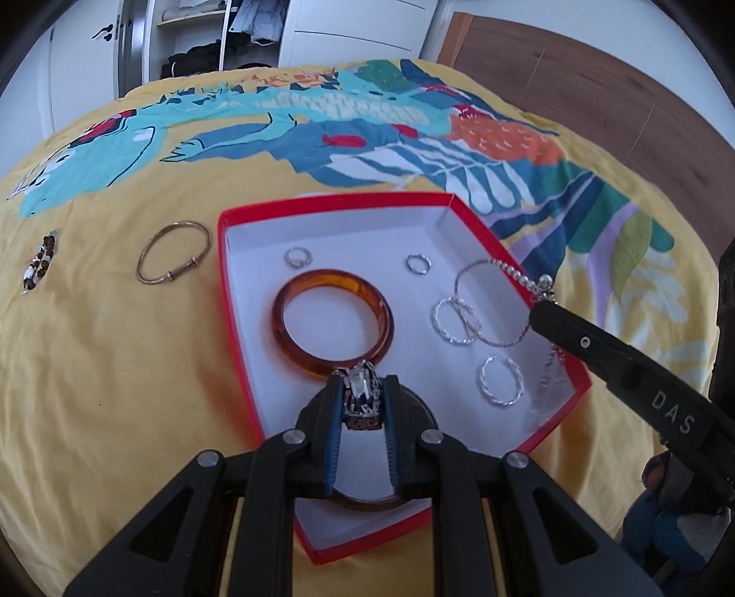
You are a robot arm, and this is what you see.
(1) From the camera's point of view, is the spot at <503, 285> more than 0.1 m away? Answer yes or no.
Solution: Yes
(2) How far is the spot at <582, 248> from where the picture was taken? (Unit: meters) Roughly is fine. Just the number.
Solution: 0.30
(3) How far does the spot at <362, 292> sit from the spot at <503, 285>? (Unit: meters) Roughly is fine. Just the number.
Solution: 0.12
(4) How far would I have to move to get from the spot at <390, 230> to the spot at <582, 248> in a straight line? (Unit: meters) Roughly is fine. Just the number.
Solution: 0.29
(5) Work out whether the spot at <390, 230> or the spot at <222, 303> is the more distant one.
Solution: spot at <390, 230>
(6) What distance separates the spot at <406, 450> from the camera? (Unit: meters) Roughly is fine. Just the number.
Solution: 0.08
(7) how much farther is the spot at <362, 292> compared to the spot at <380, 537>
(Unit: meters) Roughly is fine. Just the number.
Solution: 0.10
